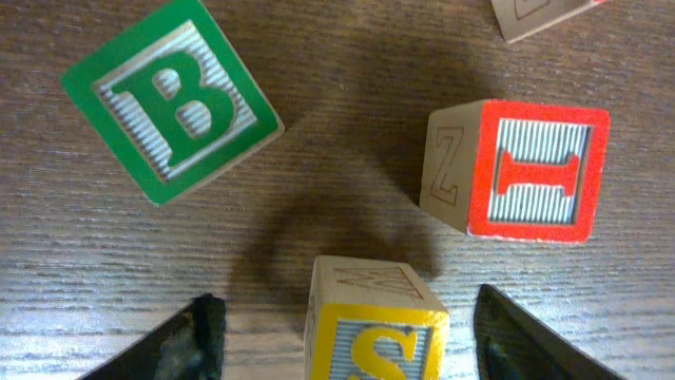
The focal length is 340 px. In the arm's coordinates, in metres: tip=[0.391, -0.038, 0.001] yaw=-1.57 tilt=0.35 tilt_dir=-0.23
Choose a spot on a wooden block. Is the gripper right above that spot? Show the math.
Wooden block: pixel (378, 317)
Spot straight below the gripper: (334, 311)
Error right in the image ~ 0.008 m
Error up in the image ~ 0.008 m
Image right, in the arm's axes = (cos(yaw), sin(yaw)) = (cos(-1.57), sin(-1.57)) = (0.001, -1.000)
Image up, in the arm's axes = (-sin(yaw), cos(yaw)) = (1.000, 0.001)
Move = error right * image right + error up * image up = 0.008 * (0.001, -1.000) + 0.008 * (1.000, 0.001) = (0.008, -0.008) m
New position = tip + move = (0.391, -0.038) + (0.008, -0.008) = (0.399, -0.046) m
Distance to move = sqrt(0.008**2 + (-0.008)**2) = 0.011 m
Lined up (within 0.02 m)? 0.011 < 0.02, so yes
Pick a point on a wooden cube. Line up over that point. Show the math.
Wooden cube: pixel (525, 16)
Spot straight below the gripper: (334, 311)
Error right in the image ~ 0.049 m
Error up in the image ~ 0.080 m
Image right, in the arm's axes = (cos(yaw), sin(yaw)) = (cos(-1.57), sin(-1.57)) = (0.001, -1.000)
Image up, in the arm's axes = (-sin(yaw), cos(yaw)) = (1.000, 0.001)
Move = error right * image right + error up * image up = 0.049 * (0.001, -1.000) + 0.080 * (1.000, 0.001) = (0.080, -0.049) m
New position = tip + move = (0.391, -0.038) + (0.080, -0.049) = (0.471, -0.087) m
Distance to move = sqrt(0.080**2 + (-0.049)**2) = 0.094 m
Already lined up (within 0.02 m)? 0.094 >= 0.02, so no
